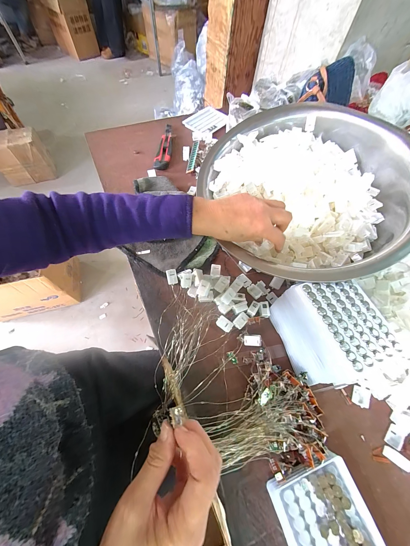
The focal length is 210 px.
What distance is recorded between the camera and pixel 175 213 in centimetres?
26.8

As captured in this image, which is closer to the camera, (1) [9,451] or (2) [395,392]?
(1) [9,451]

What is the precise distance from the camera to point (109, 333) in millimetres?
1030

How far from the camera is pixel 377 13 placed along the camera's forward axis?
2.221 feet

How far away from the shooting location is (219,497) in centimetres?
25.6

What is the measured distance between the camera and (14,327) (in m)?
1.007

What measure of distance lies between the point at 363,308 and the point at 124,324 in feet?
3.327

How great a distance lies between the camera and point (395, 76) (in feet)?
1.913

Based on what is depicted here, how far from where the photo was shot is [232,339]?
34.9 centimetres

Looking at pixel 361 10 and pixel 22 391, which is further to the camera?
pixel 361 10

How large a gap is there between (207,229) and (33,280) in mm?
860

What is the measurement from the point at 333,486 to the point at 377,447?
0.330 feet

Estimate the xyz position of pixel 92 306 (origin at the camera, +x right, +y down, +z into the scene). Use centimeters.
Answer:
(-58.9, 17.3, 108.8)

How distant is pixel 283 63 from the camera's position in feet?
2.968

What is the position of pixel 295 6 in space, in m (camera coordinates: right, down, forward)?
(0.339, -1.001, 0.782)

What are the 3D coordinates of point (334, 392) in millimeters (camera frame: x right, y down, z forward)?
(201, 185, 323)

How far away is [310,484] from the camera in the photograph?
9.78 inches

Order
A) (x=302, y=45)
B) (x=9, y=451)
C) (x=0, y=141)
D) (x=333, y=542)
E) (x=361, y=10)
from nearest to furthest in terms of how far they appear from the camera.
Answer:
(x=9, y=451)
(x=333, y=542)
(x=361, y=10)
(x=302, y=45)
(x=0, y=141)

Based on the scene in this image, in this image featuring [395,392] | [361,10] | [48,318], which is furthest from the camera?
[48,318]

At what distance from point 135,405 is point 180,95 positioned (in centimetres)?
173.6

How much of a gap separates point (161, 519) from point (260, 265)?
271 millimetres

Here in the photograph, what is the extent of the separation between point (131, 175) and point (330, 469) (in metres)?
0.657

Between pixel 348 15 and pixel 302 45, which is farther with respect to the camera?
pixel 302 45
